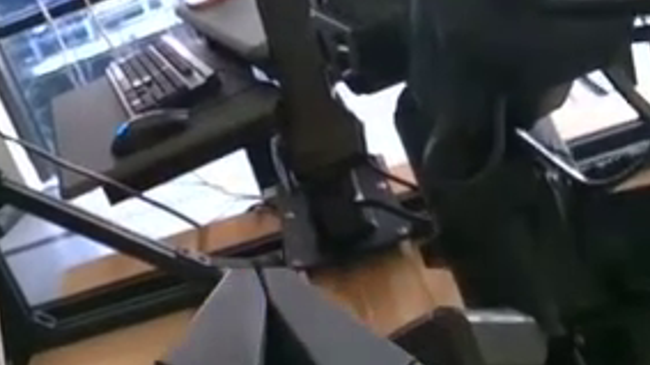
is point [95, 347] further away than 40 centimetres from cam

yep

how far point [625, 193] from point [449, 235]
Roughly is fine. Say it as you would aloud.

six centimetres

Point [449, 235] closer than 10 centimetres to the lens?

nope

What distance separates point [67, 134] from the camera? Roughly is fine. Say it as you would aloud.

one hundred twenty-three centimetres

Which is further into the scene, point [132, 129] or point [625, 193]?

point [132, 129]

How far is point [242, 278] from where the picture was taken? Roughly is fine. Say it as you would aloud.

ten centimetres

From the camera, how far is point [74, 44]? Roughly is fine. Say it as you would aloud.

three hundred sixty-two centimetres

